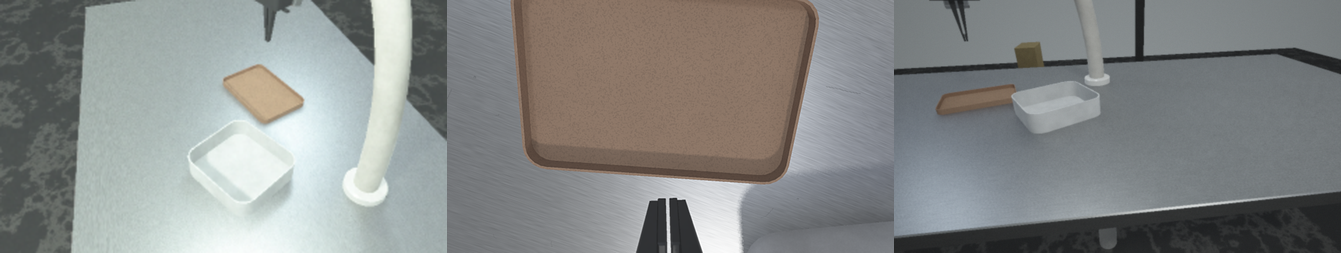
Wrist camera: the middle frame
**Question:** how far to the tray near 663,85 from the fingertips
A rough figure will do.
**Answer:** 171 mm

